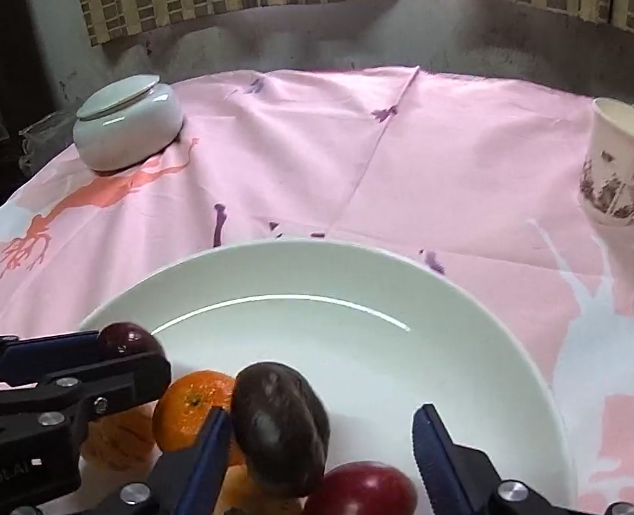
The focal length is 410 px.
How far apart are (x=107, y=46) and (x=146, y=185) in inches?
44.09

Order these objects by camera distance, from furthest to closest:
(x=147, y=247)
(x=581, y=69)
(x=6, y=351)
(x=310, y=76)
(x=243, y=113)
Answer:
(x=581, y=69) > (x=310, y=76) > (x=243, y=113) > (x=147, y=247) > (x=6, y=351)

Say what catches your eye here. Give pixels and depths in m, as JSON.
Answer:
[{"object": "dark wrinkled fruit", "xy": [278, 429], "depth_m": 0.110}, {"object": "red fruit", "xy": [360, 514], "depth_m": 0.108}]

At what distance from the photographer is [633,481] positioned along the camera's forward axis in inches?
4.75

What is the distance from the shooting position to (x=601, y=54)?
0.690m

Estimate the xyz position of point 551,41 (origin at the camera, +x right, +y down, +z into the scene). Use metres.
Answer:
(0.537, -0.532, 0.733)

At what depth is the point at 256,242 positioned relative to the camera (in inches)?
8.82

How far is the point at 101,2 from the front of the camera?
92.5 cm

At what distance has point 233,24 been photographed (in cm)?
97.4

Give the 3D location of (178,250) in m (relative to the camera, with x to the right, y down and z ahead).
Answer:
(-0.102, -0.007, 0.289)

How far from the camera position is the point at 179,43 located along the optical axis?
1.045 meters

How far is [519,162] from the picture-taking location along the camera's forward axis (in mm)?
321

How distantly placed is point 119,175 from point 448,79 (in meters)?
0.425

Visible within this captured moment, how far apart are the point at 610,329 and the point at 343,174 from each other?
0.235m

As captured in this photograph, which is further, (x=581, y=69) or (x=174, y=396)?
(x=581, y=69)

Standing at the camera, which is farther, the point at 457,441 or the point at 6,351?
the point at 457,441

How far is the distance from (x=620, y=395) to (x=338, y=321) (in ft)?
0.512

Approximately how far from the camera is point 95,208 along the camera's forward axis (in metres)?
0.365
